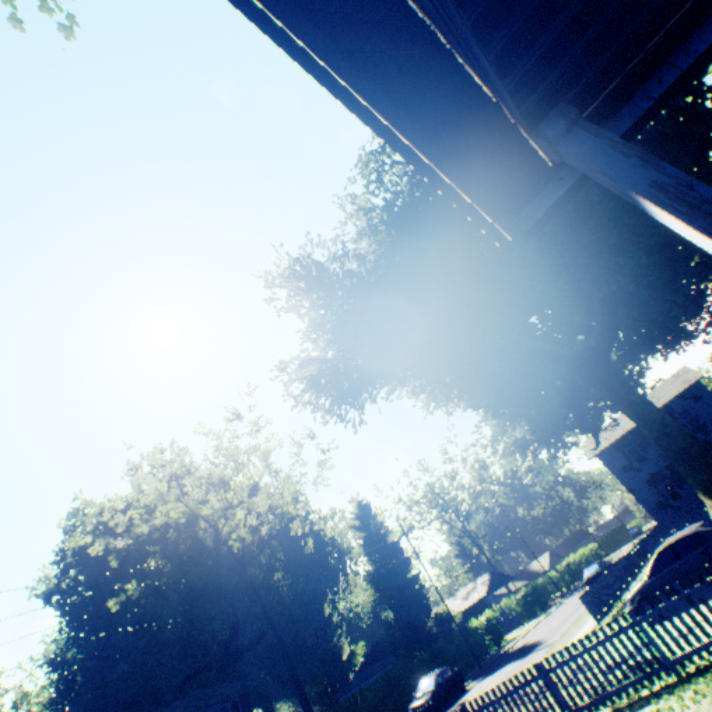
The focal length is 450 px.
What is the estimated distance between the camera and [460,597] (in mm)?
64202

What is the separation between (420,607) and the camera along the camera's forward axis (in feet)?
149

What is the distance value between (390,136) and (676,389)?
44.9 meters

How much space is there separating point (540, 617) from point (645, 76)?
172ft

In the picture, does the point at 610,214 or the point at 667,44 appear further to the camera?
the point at 610,214

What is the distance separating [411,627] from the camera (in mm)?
42909

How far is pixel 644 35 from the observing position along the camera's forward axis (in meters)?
2.58

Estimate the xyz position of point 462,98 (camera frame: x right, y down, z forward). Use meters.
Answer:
(0.65, -1.59, 2.70)

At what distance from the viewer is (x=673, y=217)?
2229mm

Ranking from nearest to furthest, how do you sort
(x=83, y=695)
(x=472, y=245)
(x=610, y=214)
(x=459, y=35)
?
(x=459, y=35)
(x=610, y=214)
(x=472, y=245)
(x=83, y=695)

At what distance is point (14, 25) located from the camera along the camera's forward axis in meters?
7.02

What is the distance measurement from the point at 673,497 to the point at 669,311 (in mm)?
24570

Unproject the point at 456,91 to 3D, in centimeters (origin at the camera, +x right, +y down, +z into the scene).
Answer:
(61, -161, 267)

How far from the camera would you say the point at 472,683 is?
3042cm

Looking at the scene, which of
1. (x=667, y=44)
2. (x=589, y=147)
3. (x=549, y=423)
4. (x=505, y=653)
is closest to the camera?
(x=589, y=147)

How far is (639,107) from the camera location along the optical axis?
9.49ft

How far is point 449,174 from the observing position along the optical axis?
2844 mm

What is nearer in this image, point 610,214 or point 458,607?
point 610,214

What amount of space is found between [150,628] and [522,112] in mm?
72393

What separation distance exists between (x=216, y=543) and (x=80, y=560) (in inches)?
1348

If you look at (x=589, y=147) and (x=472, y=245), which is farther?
(x=472, y=245)

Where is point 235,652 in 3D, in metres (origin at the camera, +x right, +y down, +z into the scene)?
(-15.17, 36.71, 57.24)

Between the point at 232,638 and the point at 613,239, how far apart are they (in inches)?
2286
